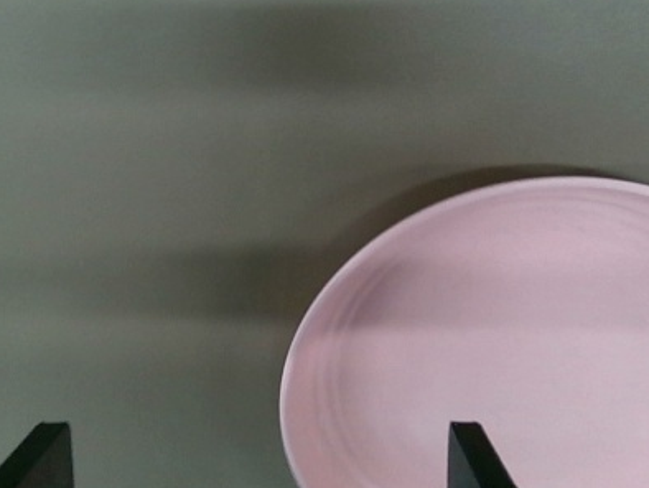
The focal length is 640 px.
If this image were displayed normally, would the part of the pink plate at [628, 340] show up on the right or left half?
Right
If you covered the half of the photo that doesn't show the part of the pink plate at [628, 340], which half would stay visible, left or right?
Right
